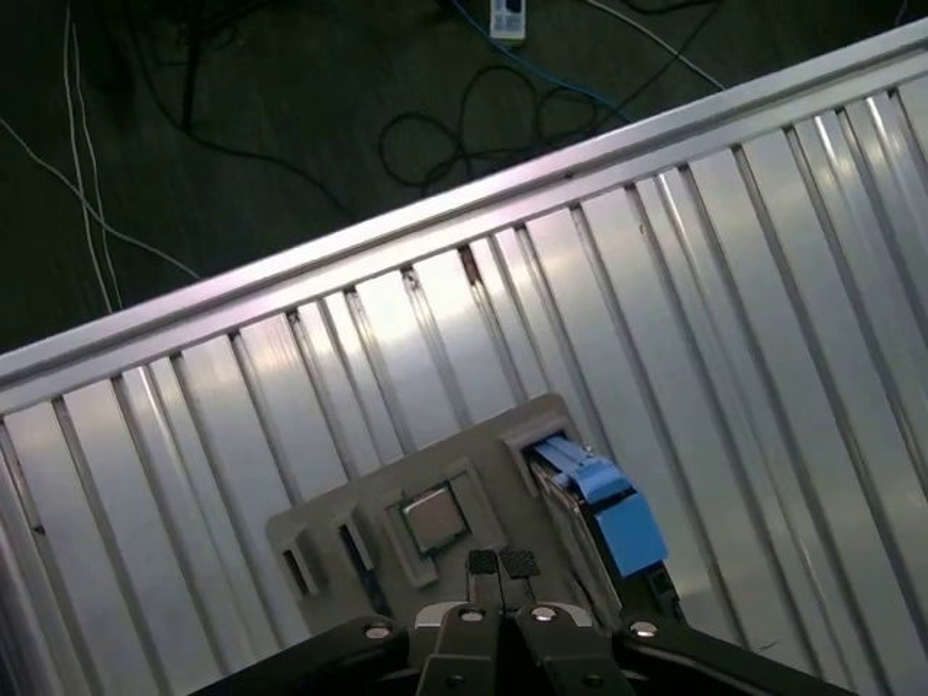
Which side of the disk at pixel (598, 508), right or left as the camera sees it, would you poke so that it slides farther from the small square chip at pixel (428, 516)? Left.
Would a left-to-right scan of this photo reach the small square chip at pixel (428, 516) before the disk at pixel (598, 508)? Yes.
